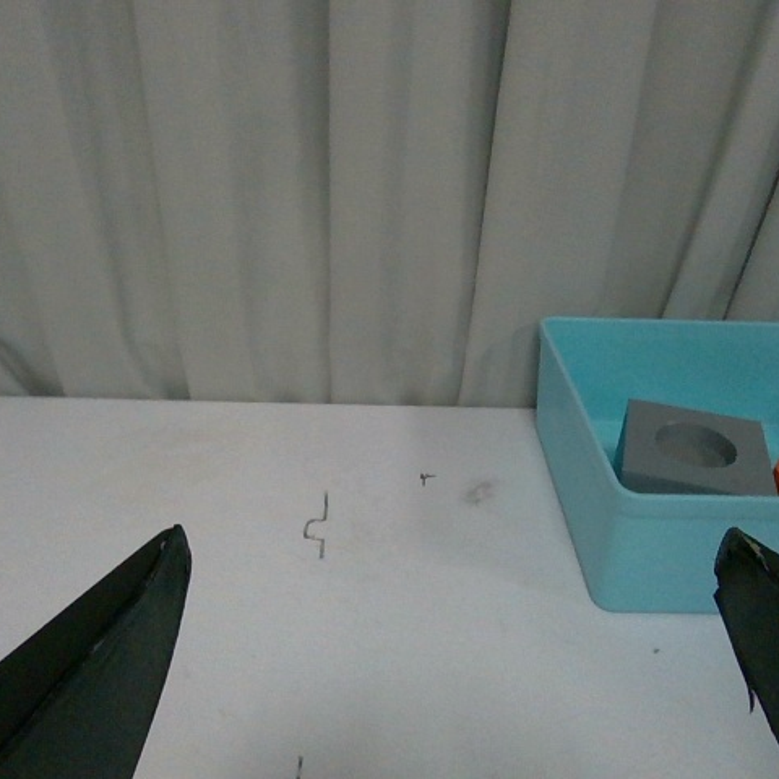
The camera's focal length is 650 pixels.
1. Please say distance from gripper finger tip until the gray cube located at 675,450.
381 millimetres
